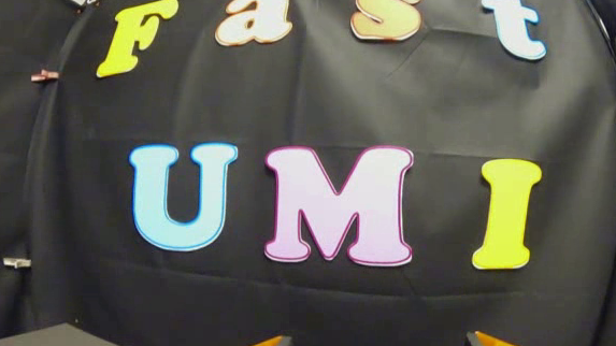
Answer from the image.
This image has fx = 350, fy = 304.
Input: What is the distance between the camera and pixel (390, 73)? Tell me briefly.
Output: 852 millimetres or so.
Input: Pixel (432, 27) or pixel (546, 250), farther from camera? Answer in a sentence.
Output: I think pixel (432, 27).
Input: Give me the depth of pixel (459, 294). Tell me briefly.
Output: Roughly 731 millimetres.
